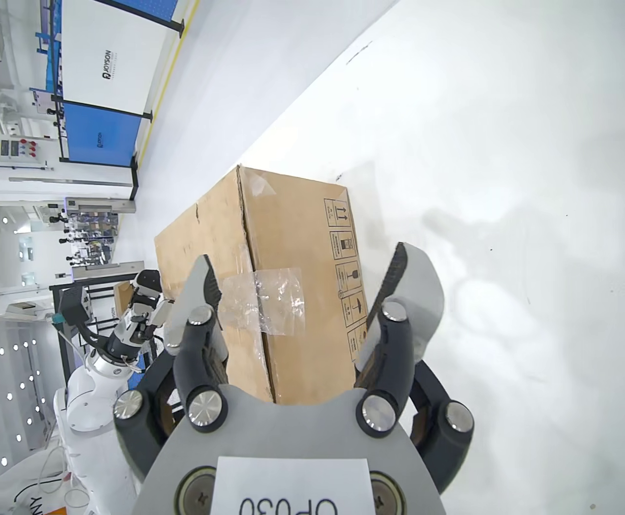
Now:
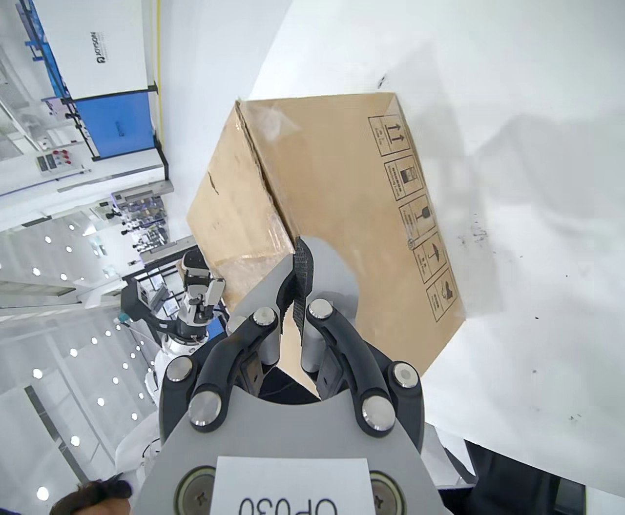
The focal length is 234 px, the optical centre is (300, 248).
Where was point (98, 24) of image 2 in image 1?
[116, 45]
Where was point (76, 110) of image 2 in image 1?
[62, 109]
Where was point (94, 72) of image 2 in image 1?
[95, 84]
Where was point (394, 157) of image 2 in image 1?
[337, 229]
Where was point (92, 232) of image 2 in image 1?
[25, 232]
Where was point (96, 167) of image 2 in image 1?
[60, 168]
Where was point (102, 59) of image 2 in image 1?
[108, 76]
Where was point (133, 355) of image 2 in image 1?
[22, 384]
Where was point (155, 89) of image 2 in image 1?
[150, 117]
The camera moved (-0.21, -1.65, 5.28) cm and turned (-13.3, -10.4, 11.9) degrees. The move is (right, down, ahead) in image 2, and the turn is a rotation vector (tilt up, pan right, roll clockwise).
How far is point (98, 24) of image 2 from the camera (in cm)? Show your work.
In image 1: (116, 45)
Lens distortion: too large to triangulate
Estimated depth ≈ 200.8 cm
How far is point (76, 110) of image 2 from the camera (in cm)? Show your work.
In image 1: (62, 109)
Lens distortion: too large to triangulate
Estimated depth ≈ 281.5 cm
